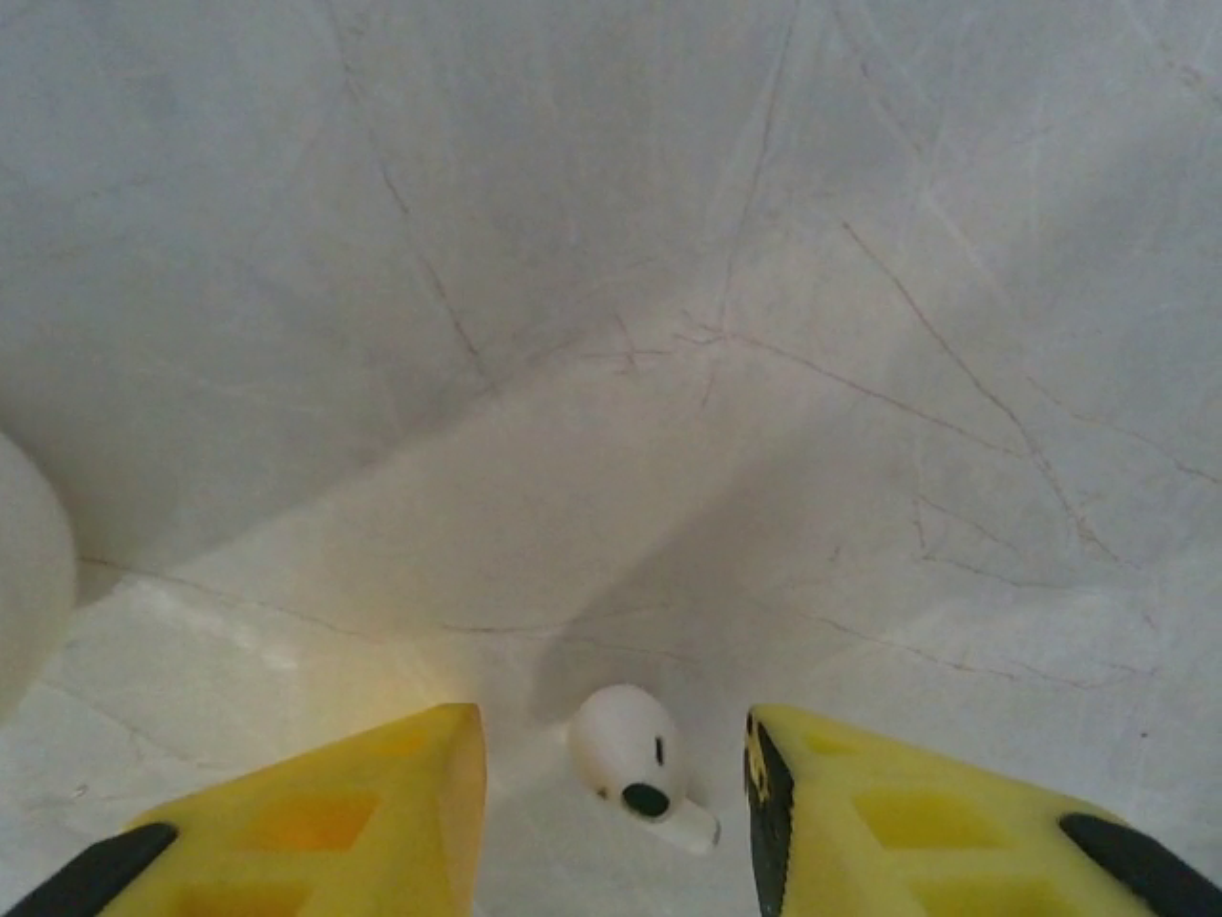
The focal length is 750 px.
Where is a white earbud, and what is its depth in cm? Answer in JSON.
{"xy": [625, 746], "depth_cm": 8.3}
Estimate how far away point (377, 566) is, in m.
0.085
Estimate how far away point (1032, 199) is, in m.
0.078
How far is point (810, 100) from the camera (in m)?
0.071
